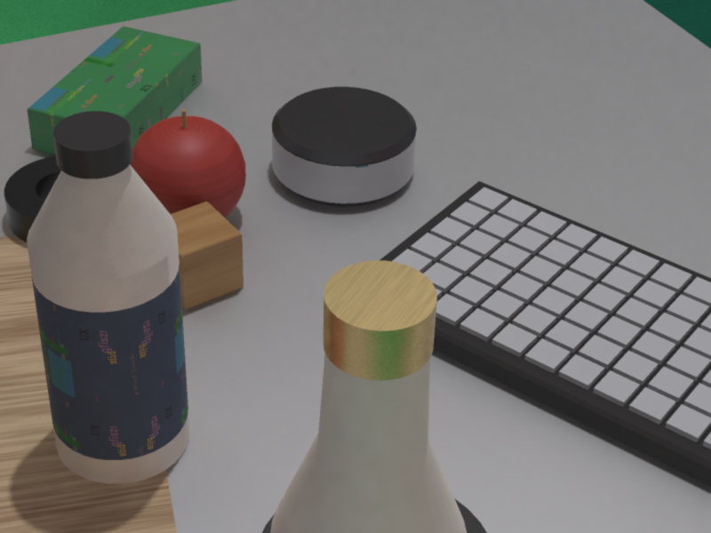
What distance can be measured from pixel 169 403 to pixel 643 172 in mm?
363

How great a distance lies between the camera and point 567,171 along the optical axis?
0.841 metres

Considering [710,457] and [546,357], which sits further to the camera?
[546,357]

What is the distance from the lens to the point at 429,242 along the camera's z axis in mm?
750

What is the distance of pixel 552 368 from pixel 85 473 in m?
0.225

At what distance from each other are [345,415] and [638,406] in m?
0.306

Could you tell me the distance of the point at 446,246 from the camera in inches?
29.44

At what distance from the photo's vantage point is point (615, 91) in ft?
3.017

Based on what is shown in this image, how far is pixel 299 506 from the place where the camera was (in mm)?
405

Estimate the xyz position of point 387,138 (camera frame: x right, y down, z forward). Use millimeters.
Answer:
(18, -74, 799)

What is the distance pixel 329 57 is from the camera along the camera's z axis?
3.102ft

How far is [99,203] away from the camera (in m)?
0.550

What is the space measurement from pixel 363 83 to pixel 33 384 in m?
0.342

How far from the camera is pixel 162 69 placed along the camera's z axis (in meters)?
0.867

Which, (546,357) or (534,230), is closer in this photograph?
(546,357)

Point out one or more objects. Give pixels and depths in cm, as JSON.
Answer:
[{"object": "block", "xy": [207, 254], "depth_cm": 71.3}, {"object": "can", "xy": [343, 146], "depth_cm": 79.1}]

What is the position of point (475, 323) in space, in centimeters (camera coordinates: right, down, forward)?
(6.0, 2.9, 69.6)

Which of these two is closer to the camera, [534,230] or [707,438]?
[707,438]
